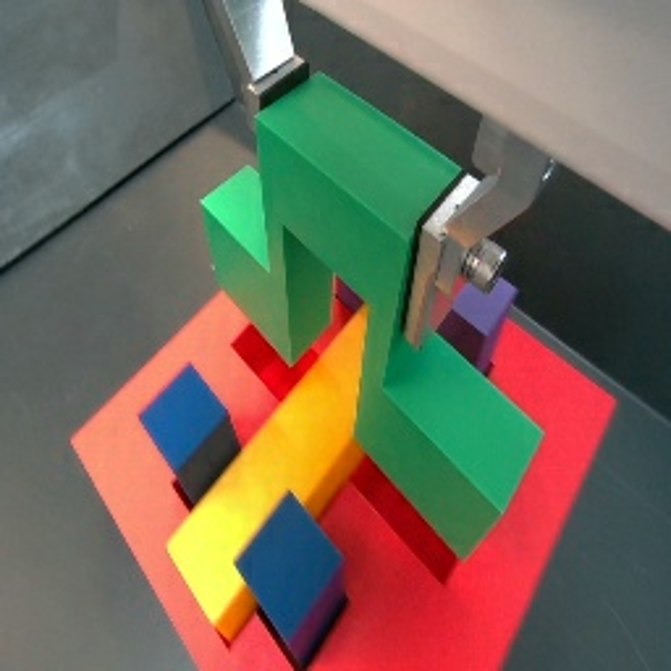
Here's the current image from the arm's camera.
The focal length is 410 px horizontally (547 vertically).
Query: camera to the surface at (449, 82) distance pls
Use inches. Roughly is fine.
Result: roughly 3 inches
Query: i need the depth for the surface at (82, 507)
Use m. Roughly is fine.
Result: roughly 0.28 meters
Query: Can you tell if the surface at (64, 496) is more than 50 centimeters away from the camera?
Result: no
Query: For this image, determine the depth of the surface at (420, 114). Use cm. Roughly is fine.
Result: roughly 33 centimeters
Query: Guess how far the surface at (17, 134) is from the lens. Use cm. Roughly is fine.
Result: roughly 38 centimeters
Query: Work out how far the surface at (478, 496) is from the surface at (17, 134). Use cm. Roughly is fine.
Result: roughly 46 centimeters
